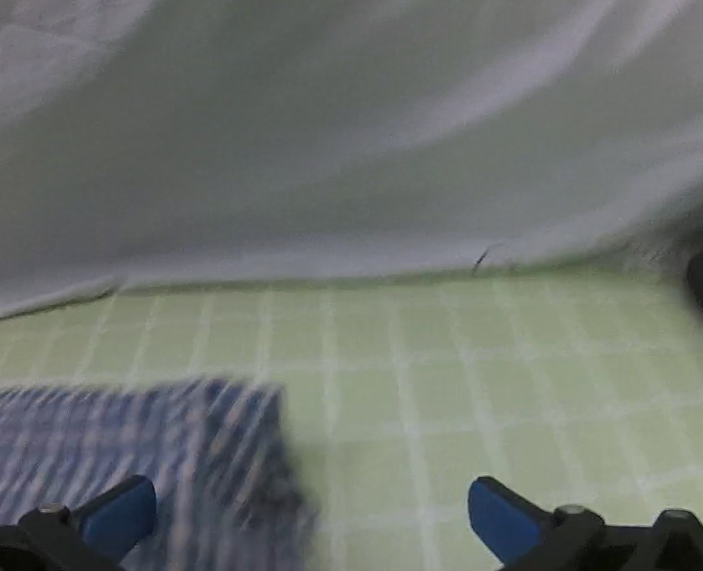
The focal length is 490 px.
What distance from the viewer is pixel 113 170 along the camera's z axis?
0.963 ft

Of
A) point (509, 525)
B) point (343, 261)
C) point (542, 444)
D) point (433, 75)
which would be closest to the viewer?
point (509, 525)

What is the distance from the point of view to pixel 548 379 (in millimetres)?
261

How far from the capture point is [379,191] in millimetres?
324

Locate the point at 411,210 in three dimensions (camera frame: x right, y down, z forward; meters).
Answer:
(0.042, -0.053, 0.335)

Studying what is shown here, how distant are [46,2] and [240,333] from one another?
0.246m

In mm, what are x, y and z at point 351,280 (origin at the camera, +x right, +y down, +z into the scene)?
(0, -3, 338)

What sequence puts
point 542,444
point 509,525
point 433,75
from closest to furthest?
point 509,525
point 542,444
point 433,75

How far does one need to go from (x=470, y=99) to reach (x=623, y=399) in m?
0.199

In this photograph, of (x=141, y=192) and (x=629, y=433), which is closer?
(x=629, y=433)

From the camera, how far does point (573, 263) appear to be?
1.158ft

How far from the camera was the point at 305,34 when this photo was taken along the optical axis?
0.826 ft

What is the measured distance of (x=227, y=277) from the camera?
0.335m

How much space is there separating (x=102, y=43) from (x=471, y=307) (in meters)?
0.284

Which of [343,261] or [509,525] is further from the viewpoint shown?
[343,261]

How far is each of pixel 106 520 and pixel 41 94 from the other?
0.275 metres

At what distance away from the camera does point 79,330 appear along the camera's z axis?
1.014 feet

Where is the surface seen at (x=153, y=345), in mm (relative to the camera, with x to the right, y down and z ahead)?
(-127, 36, 293)

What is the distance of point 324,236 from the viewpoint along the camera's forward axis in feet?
1.131

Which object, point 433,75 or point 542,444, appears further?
point 433,75

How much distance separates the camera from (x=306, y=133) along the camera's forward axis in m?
0.296

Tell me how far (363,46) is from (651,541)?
0.269 metres
